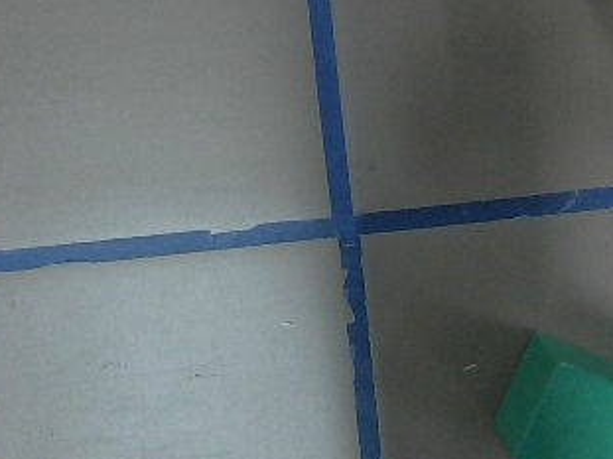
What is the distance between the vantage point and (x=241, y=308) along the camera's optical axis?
42.7 cm

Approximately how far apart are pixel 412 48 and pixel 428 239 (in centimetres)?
8.7

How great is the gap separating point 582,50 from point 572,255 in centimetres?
9.3

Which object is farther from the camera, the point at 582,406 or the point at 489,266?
the point at 489,266

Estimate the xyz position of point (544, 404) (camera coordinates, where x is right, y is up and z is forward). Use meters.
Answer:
(0.100, -0.074, 0.381)

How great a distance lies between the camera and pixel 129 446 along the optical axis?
43.9 cm

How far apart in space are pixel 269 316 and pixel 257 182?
63mm

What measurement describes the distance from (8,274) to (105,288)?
45 mm

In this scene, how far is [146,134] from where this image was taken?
415mm

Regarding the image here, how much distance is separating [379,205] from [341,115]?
4.5 centimetres

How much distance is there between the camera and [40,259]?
0.425m

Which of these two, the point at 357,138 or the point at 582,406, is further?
the point at 357,138

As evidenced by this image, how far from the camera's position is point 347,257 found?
42.2cm

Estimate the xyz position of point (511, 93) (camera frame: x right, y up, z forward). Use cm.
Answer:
(9.2, 6.1, 40.9)

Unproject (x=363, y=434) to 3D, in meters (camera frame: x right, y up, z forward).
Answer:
(0.027, -0.098, 0.436)

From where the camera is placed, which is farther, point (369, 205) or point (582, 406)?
point (369, 205)

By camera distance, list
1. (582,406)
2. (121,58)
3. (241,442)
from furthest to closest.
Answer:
(241,442)
(121,58)
(582,406)

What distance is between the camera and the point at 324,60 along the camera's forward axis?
0.408m

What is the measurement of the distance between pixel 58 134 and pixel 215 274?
95 millimetres

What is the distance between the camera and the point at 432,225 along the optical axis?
0.419 meters

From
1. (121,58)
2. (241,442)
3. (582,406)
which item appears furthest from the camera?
(241,442)

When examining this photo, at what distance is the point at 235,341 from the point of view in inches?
16.91

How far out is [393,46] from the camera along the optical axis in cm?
40.6
